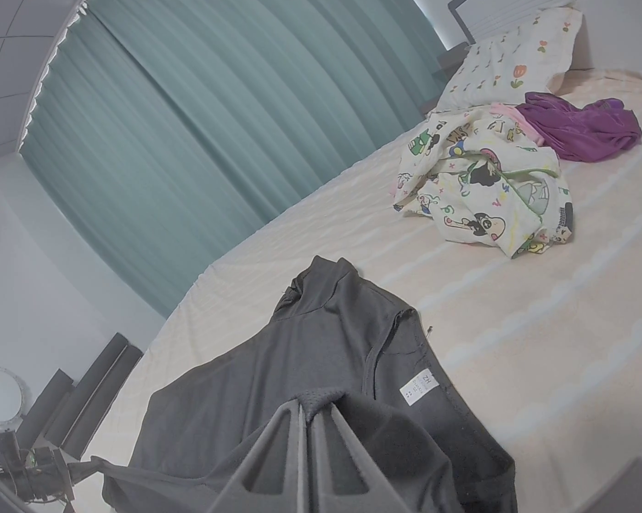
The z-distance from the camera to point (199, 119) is 1.34 m.
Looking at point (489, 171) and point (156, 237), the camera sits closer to point (489, 171).
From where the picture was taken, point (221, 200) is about 1.63 m away.
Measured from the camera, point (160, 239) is 1.78 m away.
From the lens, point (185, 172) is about 1.52 m away.
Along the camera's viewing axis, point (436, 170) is 0.36 m out.
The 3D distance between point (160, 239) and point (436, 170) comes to 2.11 m.
